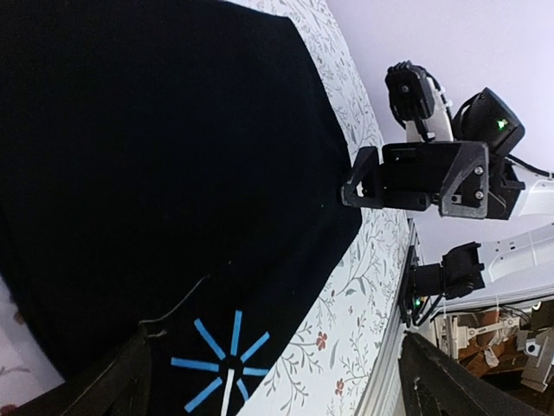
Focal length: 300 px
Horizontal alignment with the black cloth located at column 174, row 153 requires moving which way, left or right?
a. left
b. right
a. left
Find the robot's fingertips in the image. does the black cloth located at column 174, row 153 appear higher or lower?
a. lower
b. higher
b. higher
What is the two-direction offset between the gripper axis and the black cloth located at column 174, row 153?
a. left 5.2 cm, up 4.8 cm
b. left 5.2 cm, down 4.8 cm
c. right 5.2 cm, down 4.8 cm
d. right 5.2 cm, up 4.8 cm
a. left 5.2 cm, up 4.8 cm
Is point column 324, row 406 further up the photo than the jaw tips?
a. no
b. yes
a. no
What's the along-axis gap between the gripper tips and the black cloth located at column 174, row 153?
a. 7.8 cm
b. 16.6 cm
a. 7.8 cm
